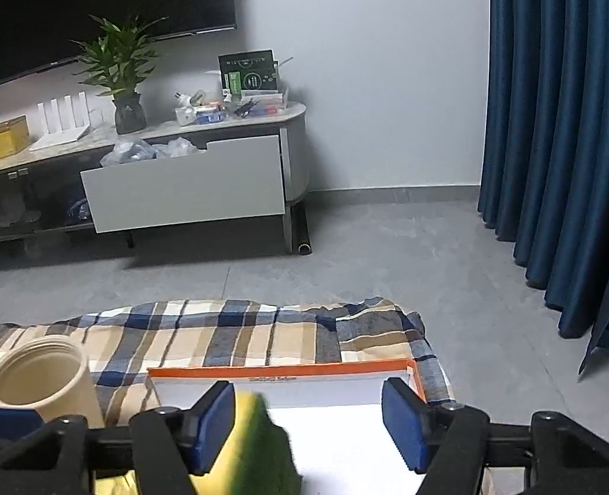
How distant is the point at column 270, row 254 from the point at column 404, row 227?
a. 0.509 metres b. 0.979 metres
a
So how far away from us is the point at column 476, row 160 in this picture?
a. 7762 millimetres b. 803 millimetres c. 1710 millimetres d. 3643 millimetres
c
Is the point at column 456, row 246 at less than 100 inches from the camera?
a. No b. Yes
b
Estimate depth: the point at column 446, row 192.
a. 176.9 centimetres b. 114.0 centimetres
a
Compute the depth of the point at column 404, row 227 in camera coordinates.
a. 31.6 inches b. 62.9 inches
b
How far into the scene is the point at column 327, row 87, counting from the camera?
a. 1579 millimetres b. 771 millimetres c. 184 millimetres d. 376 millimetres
a
